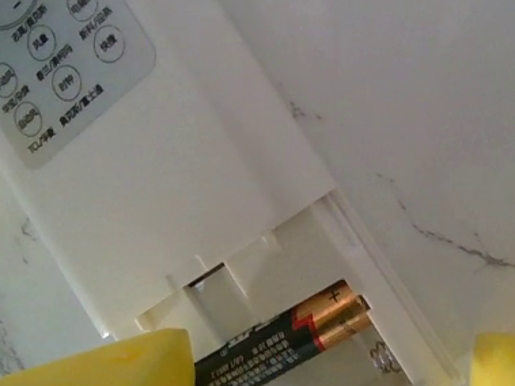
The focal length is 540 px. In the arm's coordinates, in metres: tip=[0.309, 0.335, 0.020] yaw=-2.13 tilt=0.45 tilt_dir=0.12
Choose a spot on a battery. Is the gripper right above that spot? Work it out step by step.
Battery: pixel (268, 349)
Spot straight below the gripper: (333, 356)
Offset right in the picture ~ -0.010 m
Offset up in the picture ~ 0.002 m
Picture right, in the arm's axes = (cos(yaw), sin(yaw)) = (cos(-2.13), sin(-2.13)) = (-0.531, -0.848)
Picture up, in the arm's axes = (-sin(yaw), cos(yaw)) = (0.848, -0.531)
Move = offset right * picture right + offset up * picture up = -0.010 * (-0.531, -0.848) + 0.002 * (0.848, -0.531) = (0.007, 0.007) m
Target = tip + move = (0.309, 0.335) + (0.007, 0.007) = (0.316, 0.342) m
Distance to move = sqrt(0.007**2 + 0.007**2) = 0.010 m
Lined up (within 0.02 m)? 0.010 < 0.02, so yes
